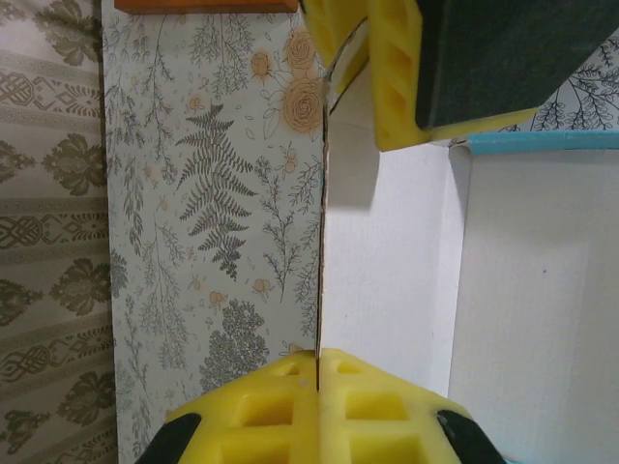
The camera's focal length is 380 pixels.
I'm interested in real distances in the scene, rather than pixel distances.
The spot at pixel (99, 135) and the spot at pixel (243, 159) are 22.6 centimetres apart.
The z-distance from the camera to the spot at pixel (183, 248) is 37.6 centimetres.
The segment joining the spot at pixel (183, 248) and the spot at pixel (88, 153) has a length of 17.6 centimetres.
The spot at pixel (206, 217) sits 35.5 centimetres from the camera.
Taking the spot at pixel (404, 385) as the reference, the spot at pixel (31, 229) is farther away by 31.6 centimetres.
